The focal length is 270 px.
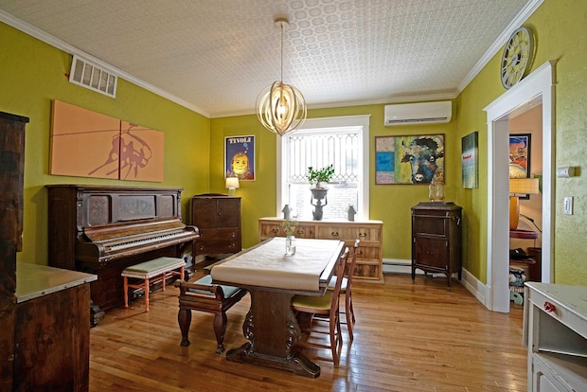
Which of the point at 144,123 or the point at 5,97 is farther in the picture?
the point at 144,123

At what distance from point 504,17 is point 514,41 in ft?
0.82

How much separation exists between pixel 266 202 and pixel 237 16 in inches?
123

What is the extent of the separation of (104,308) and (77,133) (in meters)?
1.92

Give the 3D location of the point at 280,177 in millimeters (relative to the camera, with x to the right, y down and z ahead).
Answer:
(-236, -336, 4910)

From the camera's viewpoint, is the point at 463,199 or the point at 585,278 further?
the point at 463,199

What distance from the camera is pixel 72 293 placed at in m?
1.34

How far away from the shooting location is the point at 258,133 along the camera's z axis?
16.5 ft

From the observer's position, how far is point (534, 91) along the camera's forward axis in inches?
86.0

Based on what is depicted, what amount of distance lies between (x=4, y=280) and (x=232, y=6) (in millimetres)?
2332

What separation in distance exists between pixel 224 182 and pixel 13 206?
4182 mm

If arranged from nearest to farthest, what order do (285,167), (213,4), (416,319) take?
(213,4) < (416,319) < (285,167)

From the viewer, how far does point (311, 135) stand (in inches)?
192

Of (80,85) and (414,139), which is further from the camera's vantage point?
(414,139)

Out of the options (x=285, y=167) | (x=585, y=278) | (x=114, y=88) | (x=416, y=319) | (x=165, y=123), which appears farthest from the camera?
(x=285, y=167)

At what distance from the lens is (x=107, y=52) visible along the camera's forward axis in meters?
2.98

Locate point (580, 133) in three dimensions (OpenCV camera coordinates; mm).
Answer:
(1822, -393, 1726)

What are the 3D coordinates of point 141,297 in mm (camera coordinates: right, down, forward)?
(-1858, 1244, 3272)

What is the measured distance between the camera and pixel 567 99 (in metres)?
1.85

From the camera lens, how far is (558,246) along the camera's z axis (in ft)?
6.35

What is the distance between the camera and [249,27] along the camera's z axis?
253 cm

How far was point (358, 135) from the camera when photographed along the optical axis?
4639mm

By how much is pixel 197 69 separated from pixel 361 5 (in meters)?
2.13
